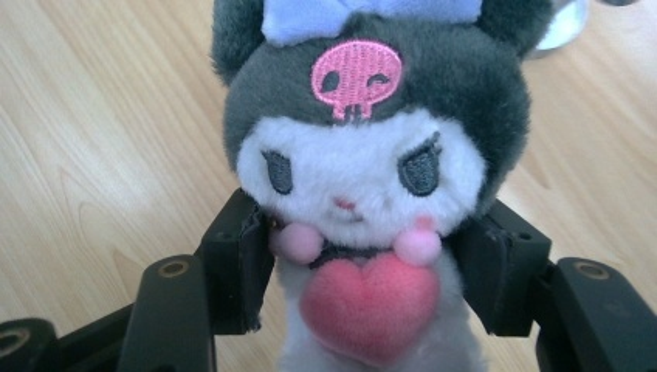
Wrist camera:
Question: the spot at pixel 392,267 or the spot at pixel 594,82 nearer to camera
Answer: the spot at pixel 392,267

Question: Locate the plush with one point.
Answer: 360,155

